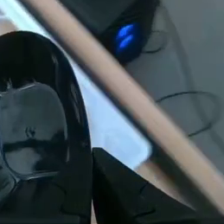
How far is the mini shaped plate at (14, 122) from me, looking through this camera in mm? No need to be exact. Answer: roughly 136 millimeters
depth of point (11, 60)
Answer in mm. No need to be exact. Answer: roughly 141 millimeters
what depth is point (155, 197) at
Answer in mm. No need to be exact. Answer: roughly 69 millimeters
